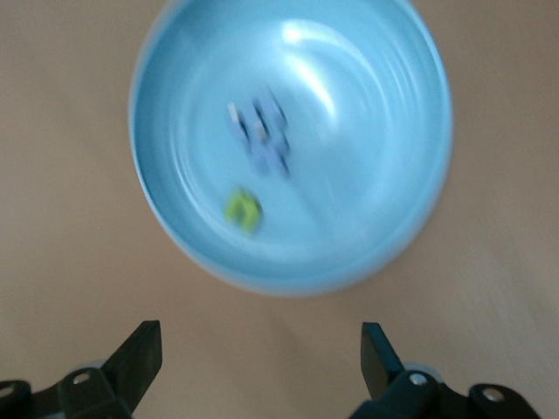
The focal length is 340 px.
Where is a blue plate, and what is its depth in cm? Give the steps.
Pixel: (292, 120)
Edge pixels: (132, 147), (450, 147)
Apparent size = 450 - 132 = 318 px
Real size ≈ 19.8 cm
Depth = focal length × real size / apparent size = 340 × 19.8 / 318 = 21.2 cm
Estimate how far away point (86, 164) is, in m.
0.273
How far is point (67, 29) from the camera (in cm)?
25.4
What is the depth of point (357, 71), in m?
0.201
